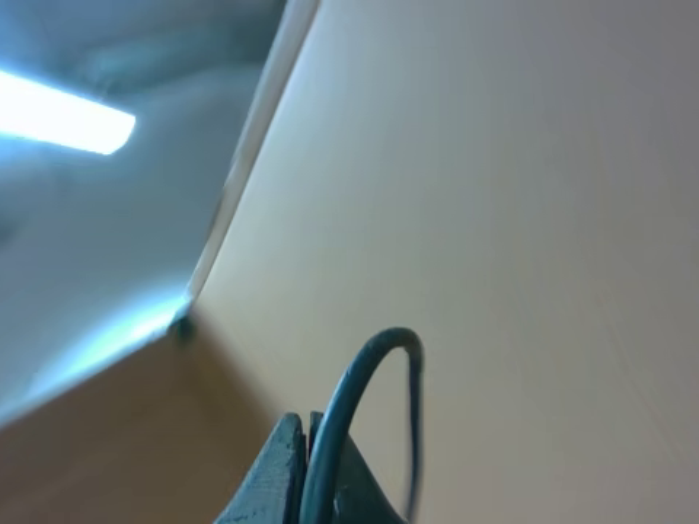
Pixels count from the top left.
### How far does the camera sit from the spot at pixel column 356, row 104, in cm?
Somewhere near 41.4cm.

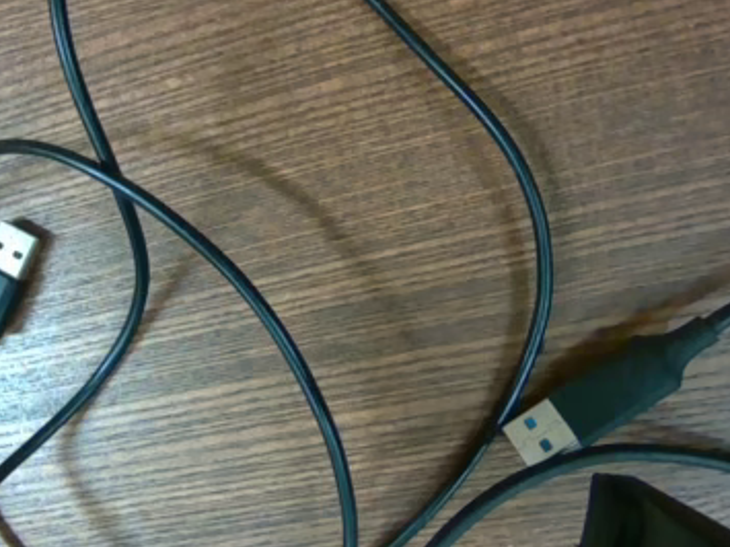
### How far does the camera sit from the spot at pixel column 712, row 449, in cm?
Somewhere near 16.9cm.

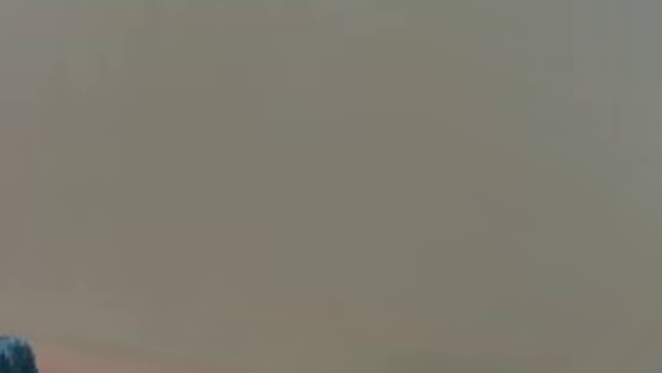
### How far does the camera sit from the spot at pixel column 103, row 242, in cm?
Somewhere near 63.2cm.

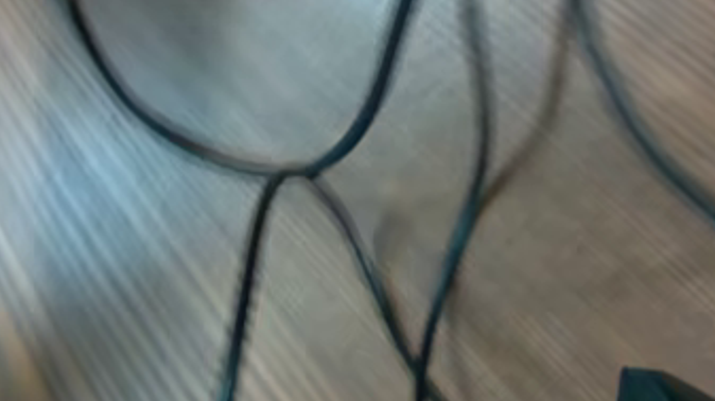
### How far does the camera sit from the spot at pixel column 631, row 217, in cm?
Somewhere near 19.2cm.

